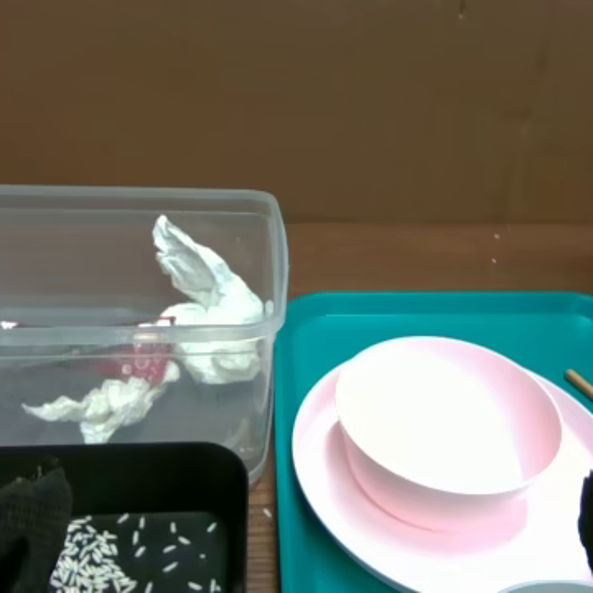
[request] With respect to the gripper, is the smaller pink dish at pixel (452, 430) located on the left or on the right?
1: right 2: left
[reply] 1
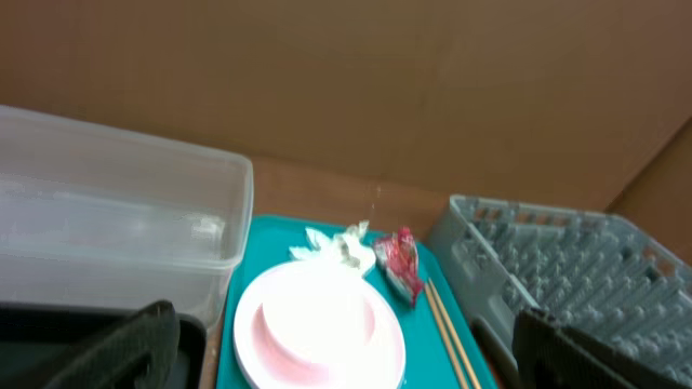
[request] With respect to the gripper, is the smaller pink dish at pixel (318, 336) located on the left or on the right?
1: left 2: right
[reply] 1
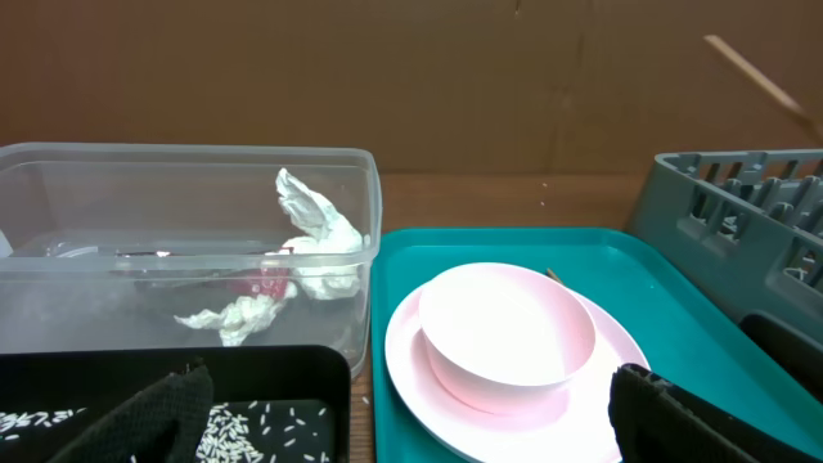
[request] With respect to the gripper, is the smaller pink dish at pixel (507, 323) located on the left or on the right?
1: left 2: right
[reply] 2
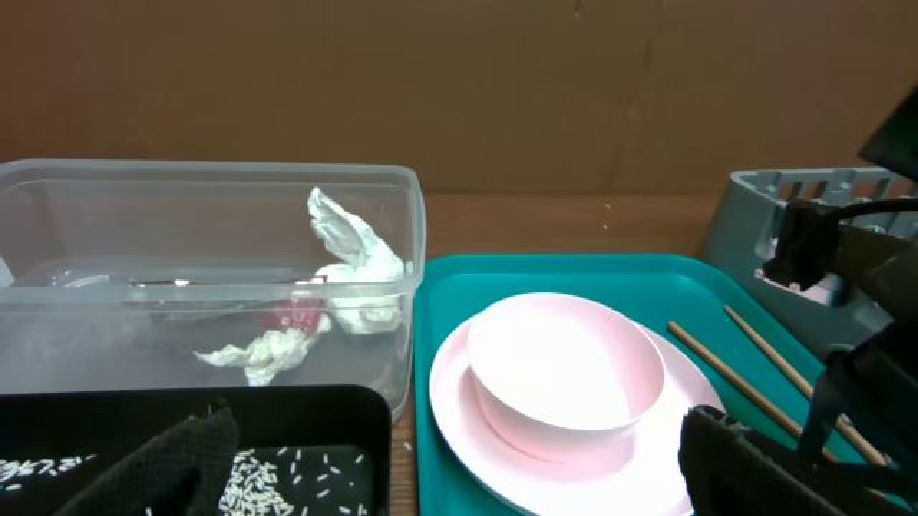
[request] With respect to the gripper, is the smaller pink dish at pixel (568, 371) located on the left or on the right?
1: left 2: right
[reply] 2
